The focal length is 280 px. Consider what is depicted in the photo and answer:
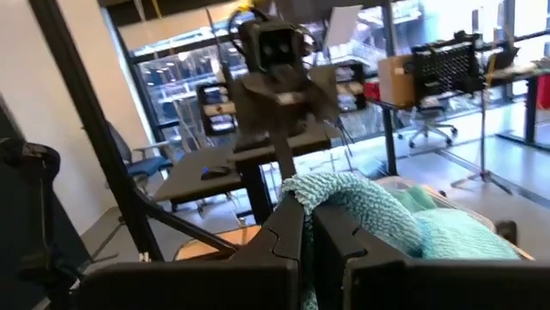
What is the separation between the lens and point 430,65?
6.819 ft

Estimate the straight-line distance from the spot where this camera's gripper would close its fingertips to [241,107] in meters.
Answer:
0.194

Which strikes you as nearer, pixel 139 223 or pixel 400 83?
pixel 139 223

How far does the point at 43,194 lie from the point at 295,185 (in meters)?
0.772

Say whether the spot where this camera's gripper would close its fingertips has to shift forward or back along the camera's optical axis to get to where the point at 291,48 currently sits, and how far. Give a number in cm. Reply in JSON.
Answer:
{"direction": "forward", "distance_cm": 20.2}

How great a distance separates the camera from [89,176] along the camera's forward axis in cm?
320.1

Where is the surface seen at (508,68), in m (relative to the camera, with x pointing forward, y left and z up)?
(2.385, -1.979, 0.749)

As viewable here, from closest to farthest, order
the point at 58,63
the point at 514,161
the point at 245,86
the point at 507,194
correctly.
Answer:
the point at 245,86 < the point at 58,63 < the point at 507,194 < the point at 514,161

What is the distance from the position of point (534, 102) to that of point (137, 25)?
433.4 cm

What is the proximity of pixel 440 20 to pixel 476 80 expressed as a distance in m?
1.860

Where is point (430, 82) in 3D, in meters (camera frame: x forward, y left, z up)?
(2.116, -1.148, 0.556)

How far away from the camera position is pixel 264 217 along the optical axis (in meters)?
1.081

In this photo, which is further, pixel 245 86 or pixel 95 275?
pixel 245 86

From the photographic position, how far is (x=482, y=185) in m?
2.304

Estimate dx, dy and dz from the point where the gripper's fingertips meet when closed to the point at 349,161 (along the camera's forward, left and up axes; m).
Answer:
(3.118, -0.790, -0.057)

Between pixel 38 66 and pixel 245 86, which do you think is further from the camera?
pixel 38 66

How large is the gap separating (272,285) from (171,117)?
383.3cm

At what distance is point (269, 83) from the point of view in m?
0.303

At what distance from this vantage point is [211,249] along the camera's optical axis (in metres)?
0.770

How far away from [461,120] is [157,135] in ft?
12.917

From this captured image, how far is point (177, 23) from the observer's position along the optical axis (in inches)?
129.38

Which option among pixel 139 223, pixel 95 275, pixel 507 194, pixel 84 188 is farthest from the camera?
pixel 84 188

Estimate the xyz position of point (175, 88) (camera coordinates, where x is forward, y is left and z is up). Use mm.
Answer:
(3489, 1318, 838)

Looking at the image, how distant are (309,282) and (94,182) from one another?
12.680 feet

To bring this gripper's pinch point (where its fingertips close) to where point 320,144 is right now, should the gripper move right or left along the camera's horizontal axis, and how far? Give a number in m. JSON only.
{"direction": "right", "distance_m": 0.145}

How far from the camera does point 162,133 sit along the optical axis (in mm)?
3621

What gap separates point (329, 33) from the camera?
10.005ft
